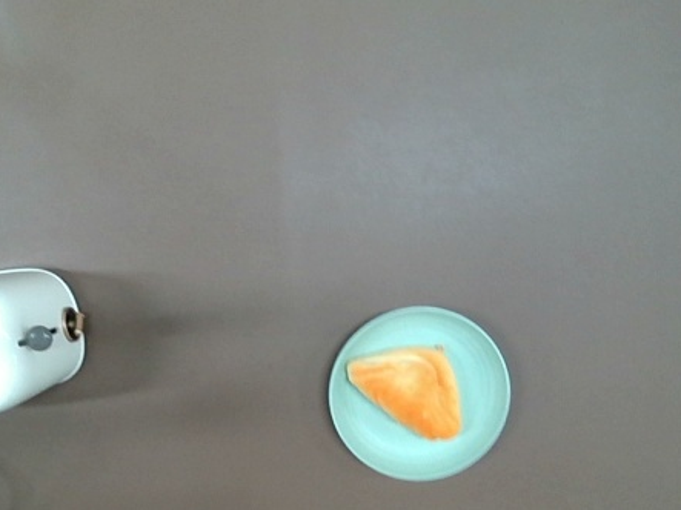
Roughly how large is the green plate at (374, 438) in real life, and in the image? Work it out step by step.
Real size ≈ 20.1 cm
Edge pixels: (329, 394), (509, 394)
Size in the image = 509 − 329 = 180 px
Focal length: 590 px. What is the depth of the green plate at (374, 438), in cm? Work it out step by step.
Distance from the camera = focal length × real size ÷ size in the image = 590 × 20.1 ÷ 180 = 65.9 cm
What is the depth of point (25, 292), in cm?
59.0
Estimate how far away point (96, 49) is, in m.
0.637
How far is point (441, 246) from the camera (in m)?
0.652
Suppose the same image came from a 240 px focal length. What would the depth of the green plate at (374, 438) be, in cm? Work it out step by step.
Distance from the camera = focal length × real size ÷ size in the image = 240 × 20.1 ÷ 180 = 26.8 cm
